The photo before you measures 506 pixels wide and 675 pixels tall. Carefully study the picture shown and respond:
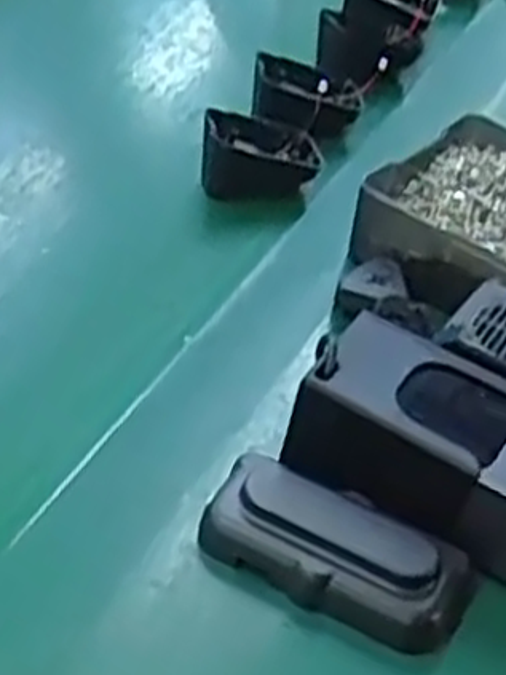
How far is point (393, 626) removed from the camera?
16.45 inches

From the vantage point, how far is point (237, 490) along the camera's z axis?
1.441ft

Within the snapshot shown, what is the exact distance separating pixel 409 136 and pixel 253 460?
38.1 cm

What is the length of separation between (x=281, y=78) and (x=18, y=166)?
0.575 feet

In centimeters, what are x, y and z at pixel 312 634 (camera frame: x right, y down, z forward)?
(2.4, 11.8, 42.6)

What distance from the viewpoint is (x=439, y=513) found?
44.9 centimetres

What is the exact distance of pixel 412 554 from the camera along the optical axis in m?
0.42

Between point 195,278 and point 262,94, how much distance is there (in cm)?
15.0

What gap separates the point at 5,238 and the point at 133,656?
0.24m

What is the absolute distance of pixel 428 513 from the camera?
453 millimetres

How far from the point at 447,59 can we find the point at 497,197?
0.26 metres

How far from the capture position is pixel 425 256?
0.58 m

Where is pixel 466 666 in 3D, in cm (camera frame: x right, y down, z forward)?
(8.3, 12.7, 41.4)

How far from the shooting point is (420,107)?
0.78m

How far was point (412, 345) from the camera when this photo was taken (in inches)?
18.55

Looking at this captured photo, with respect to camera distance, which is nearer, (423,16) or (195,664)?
(195,664)

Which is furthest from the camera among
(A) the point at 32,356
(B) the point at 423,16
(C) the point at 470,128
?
(B) the point at 423,16

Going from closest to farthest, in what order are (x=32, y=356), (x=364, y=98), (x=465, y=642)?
(x=465, y=642), (x=32, y=356), (x=364, y=98)

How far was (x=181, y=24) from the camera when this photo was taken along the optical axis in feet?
2.76

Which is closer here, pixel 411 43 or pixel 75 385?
pixel 75 385

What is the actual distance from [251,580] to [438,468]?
0.286 ft

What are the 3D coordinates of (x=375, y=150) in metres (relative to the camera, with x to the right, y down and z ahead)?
(0.082, -0.123, 0.752)
